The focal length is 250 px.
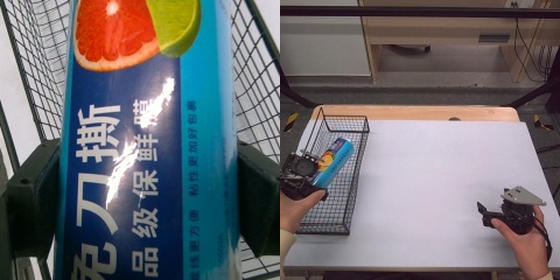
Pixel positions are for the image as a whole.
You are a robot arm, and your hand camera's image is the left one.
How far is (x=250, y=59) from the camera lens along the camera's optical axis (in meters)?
0.22

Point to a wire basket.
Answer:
[278, 105]

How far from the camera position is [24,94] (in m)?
0.25

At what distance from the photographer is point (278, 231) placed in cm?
7.1

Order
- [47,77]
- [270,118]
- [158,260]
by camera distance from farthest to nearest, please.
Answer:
[47,77] > [270,118] > [158,260]

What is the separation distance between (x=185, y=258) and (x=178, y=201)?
0.51 inches

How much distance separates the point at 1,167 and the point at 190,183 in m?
1.07

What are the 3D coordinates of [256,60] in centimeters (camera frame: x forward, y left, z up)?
(22.0, -9.6, 6.7)

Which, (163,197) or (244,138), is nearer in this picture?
(163,197)

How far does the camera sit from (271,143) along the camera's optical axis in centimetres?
21.3

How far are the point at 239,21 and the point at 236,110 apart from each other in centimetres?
7.7

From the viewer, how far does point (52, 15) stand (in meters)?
0.25

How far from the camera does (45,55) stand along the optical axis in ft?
0.82

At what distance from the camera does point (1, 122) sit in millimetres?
120

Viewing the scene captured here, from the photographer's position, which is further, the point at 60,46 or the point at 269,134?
the point at 60,46

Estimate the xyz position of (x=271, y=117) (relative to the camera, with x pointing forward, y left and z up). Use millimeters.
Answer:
(212, -104, 18)

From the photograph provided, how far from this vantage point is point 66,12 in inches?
9.87

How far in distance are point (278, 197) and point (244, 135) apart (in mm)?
160
